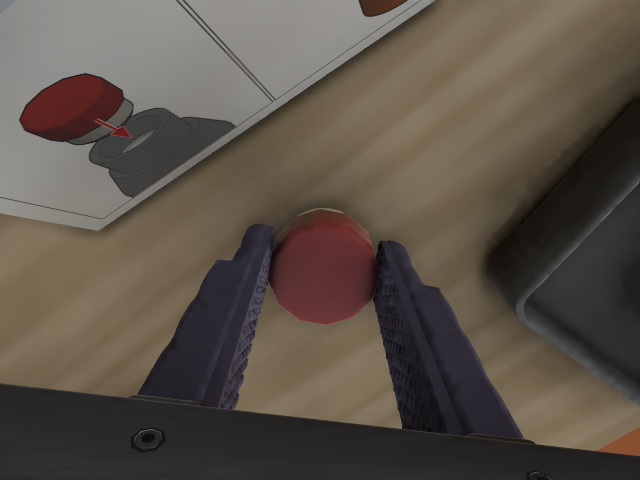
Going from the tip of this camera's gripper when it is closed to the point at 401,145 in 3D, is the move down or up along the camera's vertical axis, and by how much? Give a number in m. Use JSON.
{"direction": "up", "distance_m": 0.053}

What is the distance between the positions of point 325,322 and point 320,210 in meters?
0.048

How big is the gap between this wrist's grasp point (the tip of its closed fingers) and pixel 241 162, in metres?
0.063

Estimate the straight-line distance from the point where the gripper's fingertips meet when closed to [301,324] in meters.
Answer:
0.063

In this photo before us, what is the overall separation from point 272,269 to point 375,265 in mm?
42

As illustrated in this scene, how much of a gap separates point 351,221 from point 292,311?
0.045 m

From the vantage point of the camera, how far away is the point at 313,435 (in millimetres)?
73

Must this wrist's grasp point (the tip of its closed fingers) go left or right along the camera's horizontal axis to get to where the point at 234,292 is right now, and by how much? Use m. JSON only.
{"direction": "left", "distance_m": 0.027}

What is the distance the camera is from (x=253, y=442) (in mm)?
70

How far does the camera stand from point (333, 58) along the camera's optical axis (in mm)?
200

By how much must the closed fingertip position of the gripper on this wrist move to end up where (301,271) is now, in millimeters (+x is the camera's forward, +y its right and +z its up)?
(-17, -9, -5)

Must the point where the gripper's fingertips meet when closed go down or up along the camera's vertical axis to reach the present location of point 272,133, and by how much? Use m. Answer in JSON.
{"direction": "up", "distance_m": 0.058}

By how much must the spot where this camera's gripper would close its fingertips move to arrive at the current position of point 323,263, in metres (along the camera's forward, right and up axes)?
(-0.018, 0.000, -0.002)

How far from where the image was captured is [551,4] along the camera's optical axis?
204 millimetres

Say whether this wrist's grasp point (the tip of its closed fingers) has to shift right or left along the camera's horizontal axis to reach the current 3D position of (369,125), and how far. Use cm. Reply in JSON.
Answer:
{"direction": "right", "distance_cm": 2.2}

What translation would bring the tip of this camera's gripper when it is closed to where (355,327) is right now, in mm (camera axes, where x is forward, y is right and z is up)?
(49, 18, -40)

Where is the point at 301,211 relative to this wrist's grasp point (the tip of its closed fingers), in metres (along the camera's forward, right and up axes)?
(0.027, -0.011, 0.022)

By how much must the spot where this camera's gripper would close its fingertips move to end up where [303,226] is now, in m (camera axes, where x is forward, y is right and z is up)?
(-0.021, -0.008, 0.013)

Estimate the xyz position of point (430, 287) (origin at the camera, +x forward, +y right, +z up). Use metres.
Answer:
(0.162, 0.038, -0.016)

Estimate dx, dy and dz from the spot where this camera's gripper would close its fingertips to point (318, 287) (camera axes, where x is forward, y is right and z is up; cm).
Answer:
(-1.5, -0.2, -1.2)
